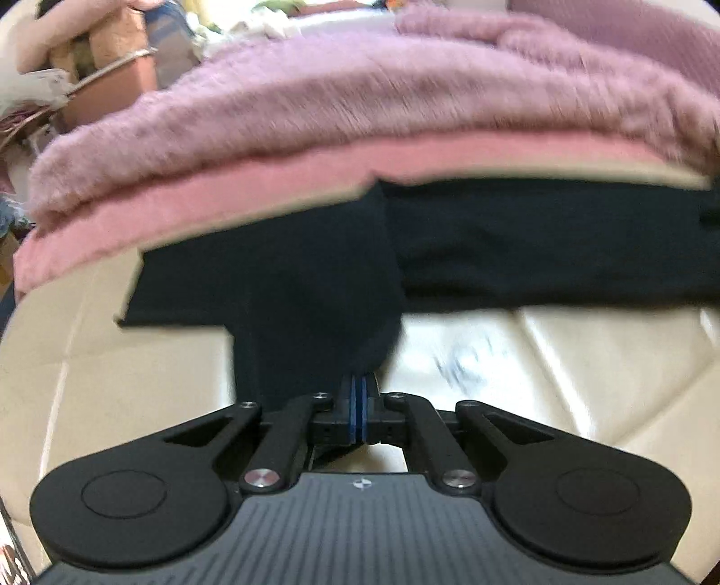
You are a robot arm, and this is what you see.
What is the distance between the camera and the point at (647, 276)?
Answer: Roughly 20.1 centimetres
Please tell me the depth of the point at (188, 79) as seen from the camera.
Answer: Roughly 104.0 centimetres
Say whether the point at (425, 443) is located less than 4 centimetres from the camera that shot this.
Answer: No
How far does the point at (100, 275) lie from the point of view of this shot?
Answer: Roughly 31.2 centimetres
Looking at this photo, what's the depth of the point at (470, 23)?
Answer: Roughly 102.4 centimetres
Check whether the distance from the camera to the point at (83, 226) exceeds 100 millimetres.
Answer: Yes
